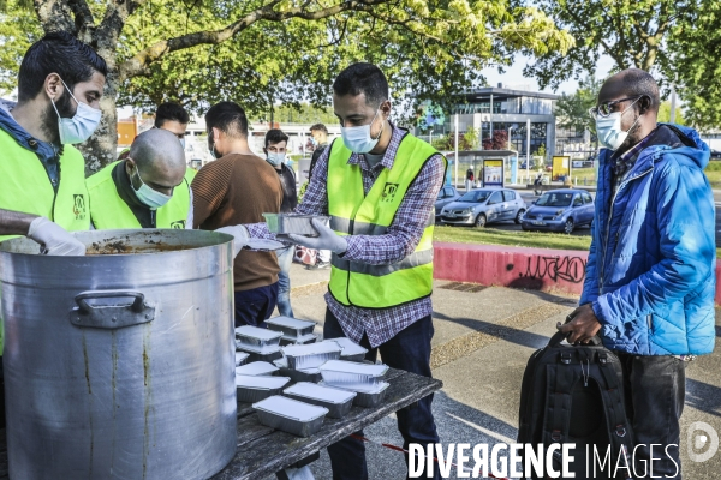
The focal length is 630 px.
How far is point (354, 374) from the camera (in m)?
1.93
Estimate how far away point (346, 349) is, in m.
2.15
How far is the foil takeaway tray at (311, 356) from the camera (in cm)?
207.4
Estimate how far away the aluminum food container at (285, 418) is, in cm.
170.7
